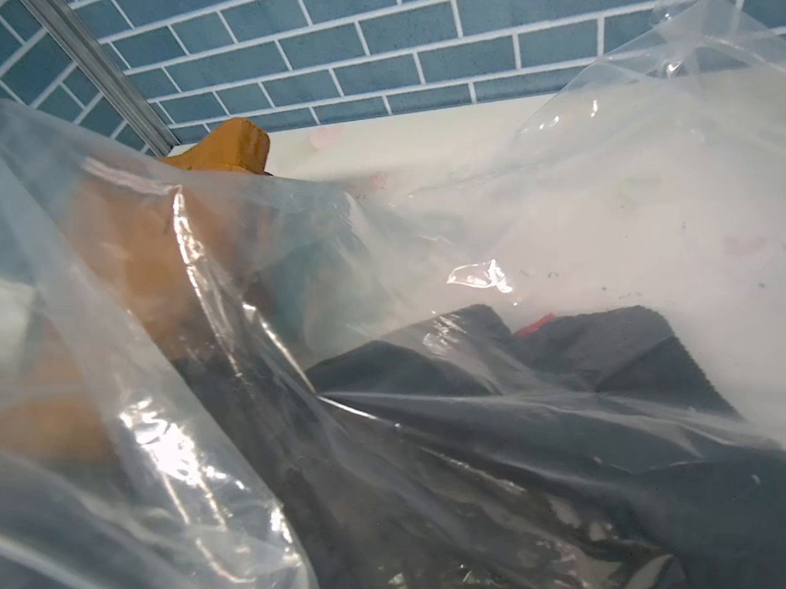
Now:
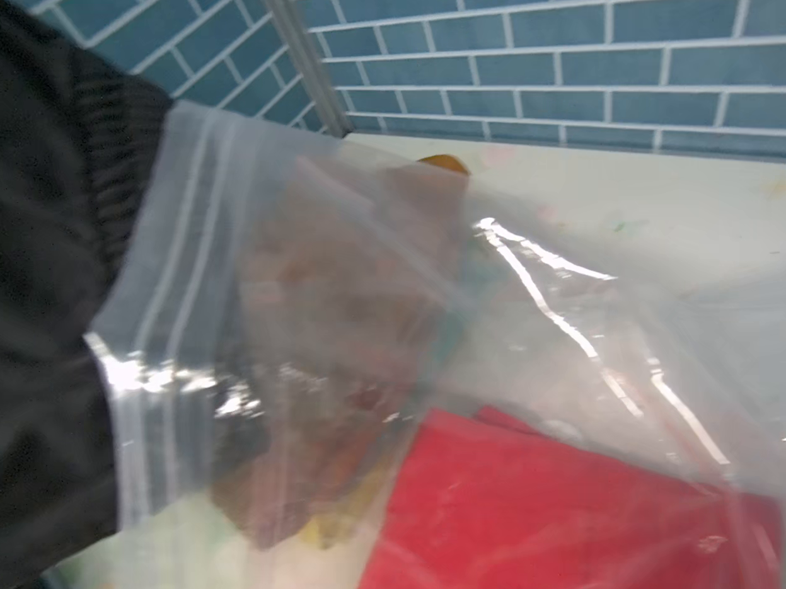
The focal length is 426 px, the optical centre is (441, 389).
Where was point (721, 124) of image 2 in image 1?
[521, 66]
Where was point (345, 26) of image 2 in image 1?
[136, 30]
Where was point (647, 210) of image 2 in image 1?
[471, 155]
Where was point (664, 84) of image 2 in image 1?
[462, 36]
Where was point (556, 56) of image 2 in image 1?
[357, 26]
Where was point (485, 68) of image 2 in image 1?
[292, 51]
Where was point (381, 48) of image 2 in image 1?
[182, 49]
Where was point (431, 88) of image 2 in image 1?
[247, 82]
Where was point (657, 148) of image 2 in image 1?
[474, 101]
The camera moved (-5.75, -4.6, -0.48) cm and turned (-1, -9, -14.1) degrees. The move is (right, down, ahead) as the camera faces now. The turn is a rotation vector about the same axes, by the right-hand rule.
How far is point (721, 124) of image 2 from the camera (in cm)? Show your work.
Same point in image 1: (521, 66)
Lens distortion: small, but non-square pixels can throw off triangulation
Estimated depth ≈ 47.6 cm
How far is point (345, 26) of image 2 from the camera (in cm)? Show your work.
Same point in image 1: (136, 30)
Lens distortion: small, but non-square pixels can throw off triangulation
Estimated depth ≈ 64.5 cm
